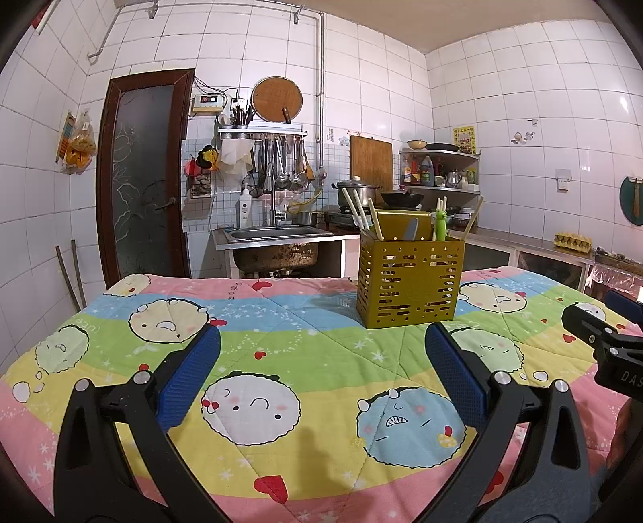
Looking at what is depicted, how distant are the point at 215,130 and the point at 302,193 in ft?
2.408

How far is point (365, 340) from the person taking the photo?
30.9cm

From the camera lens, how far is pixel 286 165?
5.087 feet

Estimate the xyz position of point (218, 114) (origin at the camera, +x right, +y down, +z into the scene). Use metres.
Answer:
(-0.667, -0.913, 1.316)

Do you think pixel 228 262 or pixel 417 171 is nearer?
pixel 228 262

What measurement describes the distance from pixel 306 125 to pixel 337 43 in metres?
0.920

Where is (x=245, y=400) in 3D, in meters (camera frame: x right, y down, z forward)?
(-0.071, 0.135, 0.198)

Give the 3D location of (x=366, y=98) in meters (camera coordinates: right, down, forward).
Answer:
(0.380, -1.334, 1.776)

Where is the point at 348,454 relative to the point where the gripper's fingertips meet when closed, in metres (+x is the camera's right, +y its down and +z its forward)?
(0.021, 0.115, 0.013)

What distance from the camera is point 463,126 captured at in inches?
73.32

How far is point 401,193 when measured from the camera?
1.582 metres

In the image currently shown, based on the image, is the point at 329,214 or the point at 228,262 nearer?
the point at 228,262

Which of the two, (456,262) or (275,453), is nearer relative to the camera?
(275,453)

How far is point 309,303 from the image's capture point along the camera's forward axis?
41.3 centimetres

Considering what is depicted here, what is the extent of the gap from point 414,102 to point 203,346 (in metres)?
2.673

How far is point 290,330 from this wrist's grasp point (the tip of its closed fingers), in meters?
0.213

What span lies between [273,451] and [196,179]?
139.1 cm

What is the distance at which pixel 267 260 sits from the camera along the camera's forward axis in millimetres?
1174

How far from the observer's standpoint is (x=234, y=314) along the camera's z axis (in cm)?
36.4

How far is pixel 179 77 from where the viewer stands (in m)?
1.129

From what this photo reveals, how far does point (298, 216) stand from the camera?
166.5 centimetres

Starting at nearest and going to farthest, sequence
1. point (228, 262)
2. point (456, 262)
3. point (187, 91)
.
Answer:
point (456, 262) < point (228, 262) < point (187, 91)

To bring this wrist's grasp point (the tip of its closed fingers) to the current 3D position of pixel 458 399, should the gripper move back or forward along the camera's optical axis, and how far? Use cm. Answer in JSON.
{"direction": "back", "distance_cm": 6.1}

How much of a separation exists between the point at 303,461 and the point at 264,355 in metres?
0.149

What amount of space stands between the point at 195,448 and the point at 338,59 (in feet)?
7.599

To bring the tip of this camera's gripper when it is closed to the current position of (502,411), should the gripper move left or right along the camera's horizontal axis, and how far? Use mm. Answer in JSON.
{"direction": "right", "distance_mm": 51}

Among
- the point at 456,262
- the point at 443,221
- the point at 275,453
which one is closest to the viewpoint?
the point at 275,453
